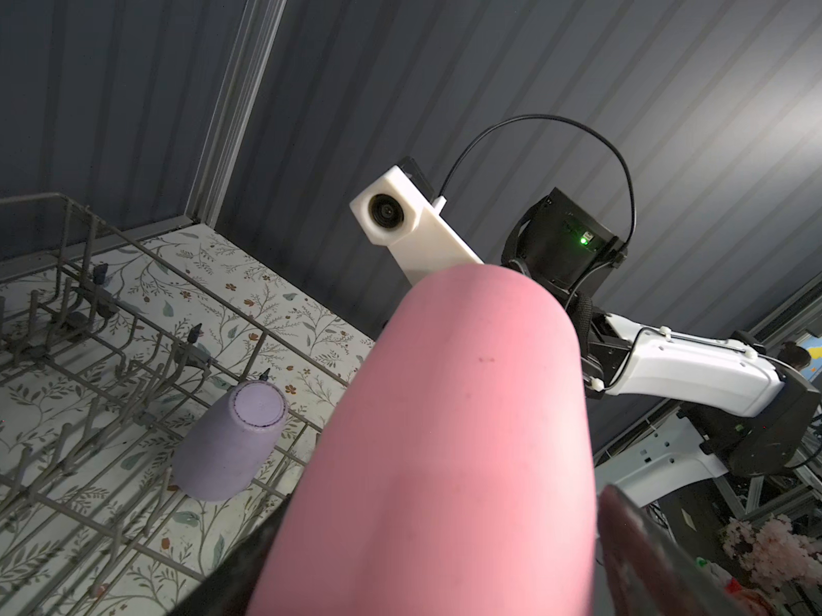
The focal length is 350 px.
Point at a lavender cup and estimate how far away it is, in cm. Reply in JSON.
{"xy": [234, 443], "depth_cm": 30.4}
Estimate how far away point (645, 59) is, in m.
0.517
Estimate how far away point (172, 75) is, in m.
0.487
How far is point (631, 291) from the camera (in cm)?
66.5
